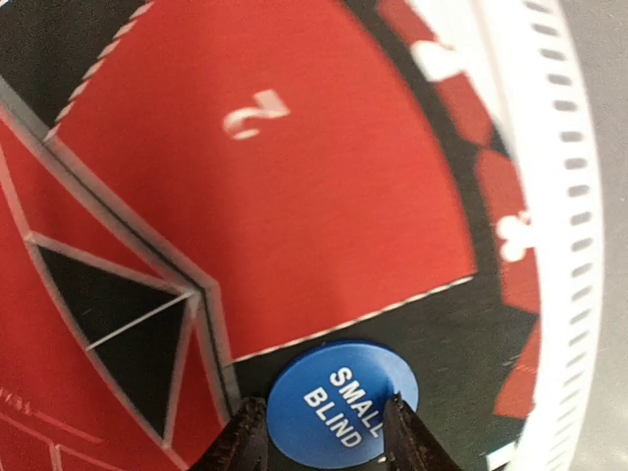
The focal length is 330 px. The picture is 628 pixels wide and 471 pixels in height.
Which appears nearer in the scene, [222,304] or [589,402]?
[222,304]

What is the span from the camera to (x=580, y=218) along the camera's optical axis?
0.105 m

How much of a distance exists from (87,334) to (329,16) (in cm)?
11.9

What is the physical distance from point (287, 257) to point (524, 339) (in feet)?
0.278

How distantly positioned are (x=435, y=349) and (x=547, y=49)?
12.2cm

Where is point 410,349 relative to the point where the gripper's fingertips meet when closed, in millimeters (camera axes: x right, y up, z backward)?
(26, 20, -2)

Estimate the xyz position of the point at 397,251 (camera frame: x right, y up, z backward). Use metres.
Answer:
(0.021, -0.002, -0.091)

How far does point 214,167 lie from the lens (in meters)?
0.081

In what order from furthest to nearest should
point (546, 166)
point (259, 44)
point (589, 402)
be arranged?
point (589, 402)
point (546, 166)
point (259, 44)

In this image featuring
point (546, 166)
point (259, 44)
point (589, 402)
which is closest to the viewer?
point (259, 44)

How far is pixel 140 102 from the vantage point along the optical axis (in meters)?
0.075

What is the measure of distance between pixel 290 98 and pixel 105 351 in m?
0.092

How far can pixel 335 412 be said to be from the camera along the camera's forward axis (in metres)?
0.091

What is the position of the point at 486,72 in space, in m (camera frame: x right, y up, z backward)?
(0.055, 0.058, -0.091)

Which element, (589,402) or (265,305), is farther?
(589,402)

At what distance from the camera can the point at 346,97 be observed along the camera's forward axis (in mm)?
83

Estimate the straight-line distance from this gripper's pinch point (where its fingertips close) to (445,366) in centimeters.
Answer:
4.1

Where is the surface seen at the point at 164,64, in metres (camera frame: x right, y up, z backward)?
(-0.044, 0.050, -0.075)

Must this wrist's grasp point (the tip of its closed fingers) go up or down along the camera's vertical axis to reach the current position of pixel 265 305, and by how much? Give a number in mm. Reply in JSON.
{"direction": "up", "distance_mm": 36}

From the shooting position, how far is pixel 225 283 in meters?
0.086

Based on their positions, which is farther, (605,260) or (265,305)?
(605,260)

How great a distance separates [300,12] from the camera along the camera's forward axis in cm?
7.8

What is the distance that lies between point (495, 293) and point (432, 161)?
0.046 m

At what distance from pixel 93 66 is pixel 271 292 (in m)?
0.086

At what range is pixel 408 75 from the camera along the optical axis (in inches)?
3.34

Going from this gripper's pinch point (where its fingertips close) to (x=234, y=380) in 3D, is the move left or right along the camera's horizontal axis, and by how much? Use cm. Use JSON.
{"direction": "left", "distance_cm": 2.7}

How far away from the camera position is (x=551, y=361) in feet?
0.367
